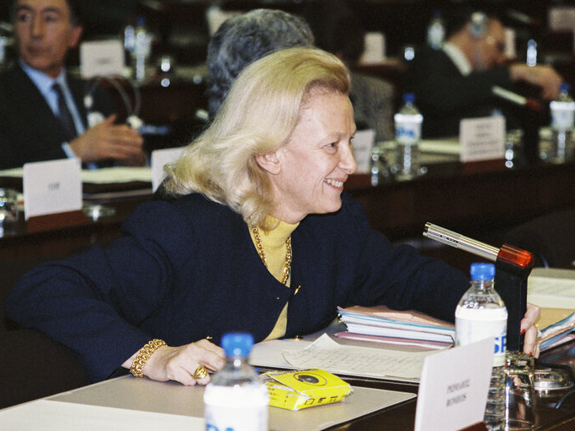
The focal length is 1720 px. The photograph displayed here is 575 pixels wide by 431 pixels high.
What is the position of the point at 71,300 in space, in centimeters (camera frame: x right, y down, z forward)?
(-35, 14, 281)

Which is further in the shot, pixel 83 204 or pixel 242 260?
pixel 83 204

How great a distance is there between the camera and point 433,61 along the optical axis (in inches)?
330

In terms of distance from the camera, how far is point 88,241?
187 inches

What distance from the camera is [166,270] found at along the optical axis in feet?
9.93

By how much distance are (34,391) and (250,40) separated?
1758 mm

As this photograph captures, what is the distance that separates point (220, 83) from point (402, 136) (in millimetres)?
2430

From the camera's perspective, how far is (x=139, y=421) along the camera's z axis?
2.32 metres

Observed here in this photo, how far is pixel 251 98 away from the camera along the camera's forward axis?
10.2 feet

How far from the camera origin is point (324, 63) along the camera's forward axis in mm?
3167

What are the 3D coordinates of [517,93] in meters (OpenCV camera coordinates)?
(1.10, -0.59, 8.21)

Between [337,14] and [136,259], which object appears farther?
[337,14]

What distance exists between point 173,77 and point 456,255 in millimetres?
4739

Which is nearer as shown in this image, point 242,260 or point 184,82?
point 242,260

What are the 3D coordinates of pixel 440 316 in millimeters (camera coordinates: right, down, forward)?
(300, 198, 3357)

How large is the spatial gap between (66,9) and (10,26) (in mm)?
3634

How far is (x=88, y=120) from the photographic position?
22.4ft

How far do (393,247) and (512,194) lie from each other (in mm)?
3048

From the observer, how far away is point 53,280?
2868mm

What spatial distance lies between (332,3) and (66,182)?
2668mm

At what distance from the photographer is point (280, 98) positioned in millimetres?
3088

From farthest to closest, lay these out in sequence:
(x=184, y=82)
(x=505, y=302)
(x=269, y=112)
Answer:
(x=184, y=82)
(x=269, y=112)
(x=505, y=302)

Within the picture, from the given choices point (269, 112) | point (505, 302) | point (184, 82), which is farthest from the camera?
point (184, 82)
